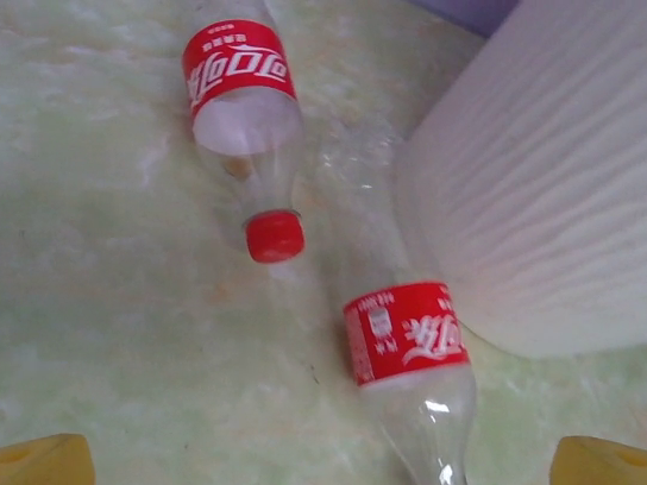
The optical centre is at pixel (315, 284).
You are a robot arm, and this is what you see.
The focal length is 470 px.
Locate the bottle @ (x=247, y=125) relative to the gripper fingertips. Express the answer as x, y, z in meters on the camera axes x right, y down, z forward. [-0.037, -0.116, 0.157]
